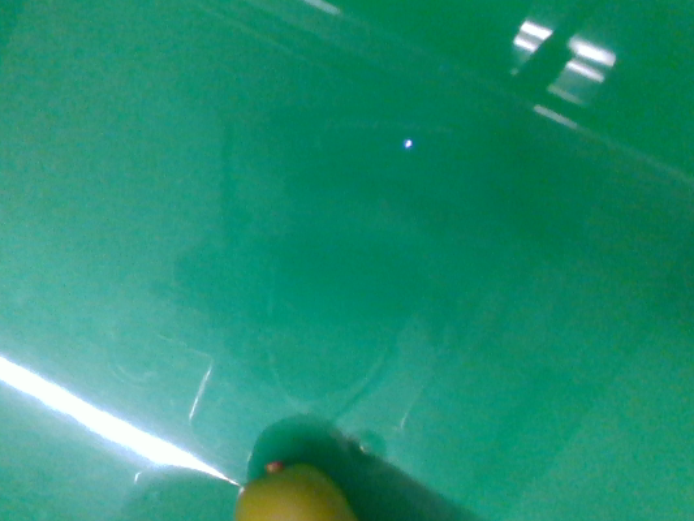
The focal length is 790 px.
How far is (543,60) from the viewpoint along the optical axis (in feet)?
0.757

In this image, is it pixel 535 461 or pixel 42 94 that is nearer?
pixel 42 94

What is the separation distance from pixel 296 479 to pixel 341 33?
130 millimetres

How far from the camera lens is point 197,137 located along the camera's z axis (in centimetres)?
23.1

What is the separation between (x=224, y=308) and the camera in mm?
239

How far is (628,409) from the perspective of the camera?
0.808 ft

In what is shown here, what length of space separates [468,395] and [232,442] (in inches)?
2.91

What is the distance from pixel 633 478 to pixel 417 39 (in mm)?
149

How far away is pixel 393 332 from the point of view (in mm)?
241

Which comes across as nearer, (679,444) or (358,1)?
(358,1)

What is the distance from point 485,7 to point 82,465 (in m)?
0.181

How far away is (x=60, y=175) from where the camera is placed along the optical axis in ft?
0.759

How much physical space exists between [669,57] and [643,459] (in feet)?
0.396

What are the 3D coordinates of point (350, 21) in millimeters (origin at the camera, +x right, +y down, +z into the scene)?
(1, -68, 228)

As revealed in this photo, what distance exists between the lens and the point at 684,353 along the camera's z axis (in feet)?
0.801

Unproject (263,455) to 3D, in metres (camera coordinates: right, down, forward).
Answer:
(-0.026, 0.060, 0.246)

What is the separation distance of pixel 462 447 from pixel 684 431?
6.8cm

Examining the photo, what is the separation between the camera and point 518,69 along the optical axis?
9.08 inches

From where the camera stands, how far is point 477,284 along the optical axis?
0.240 meters

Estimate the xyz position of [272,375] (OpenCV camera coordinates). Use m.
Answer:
(-0.023, 0.035, 0.242)
